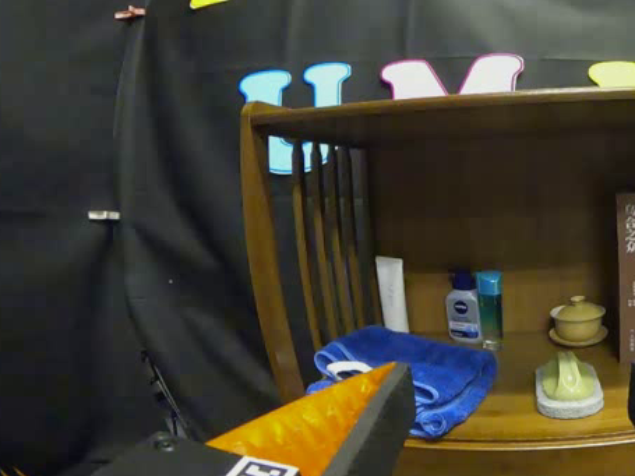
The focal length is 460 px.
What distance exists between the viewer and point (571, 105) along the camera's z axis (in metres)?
0.346

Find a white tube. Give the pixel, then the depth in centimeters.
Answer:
[391,295], 70.2 centimeters

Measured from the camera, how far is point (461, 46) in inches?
38.97

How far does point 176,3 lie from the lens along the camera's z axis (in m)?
1.301

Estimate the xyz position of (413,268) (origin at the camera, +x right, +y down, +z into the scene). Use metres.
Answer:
(0.159, 0.059, 0.757)

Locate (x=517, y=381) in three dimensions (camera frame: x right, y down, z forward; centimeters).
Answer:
(23.6, 22.1, 52.6)

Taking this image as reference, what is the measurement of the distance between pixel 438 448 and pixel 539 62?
38.62 inches

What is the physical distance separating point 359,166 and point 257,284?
1.164 ft

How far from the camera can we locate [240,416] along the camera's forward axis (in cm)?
142.8

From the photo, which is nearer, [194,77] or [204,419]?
[194,77]

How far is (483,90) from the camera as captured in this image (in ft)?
3.212

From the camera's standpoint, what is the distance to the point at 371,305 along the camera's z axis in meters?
0.736

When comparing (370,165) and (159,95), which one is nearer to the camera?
(370,165)

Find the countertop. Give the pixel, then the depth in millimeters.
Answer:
(515, 420), 437 millimeters

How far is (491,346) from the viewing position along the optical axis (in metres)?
0.646

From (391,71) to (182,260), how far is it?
86.1cm

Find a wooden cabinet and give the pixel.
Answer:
(515, 143)

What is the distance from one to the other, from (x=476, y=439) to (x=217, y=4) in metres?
1.413

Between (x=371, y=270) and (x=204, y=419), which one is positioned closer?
(x=371, y=270)

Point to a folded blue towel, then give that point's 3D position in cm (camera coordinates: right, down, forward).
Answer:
(424, 372), at (10.9, 17.6, 49.4)

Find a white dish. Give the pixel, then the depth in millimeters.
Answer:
(571, 387), 413 millimeters

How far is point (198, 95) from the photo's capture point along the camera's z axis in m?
1.275
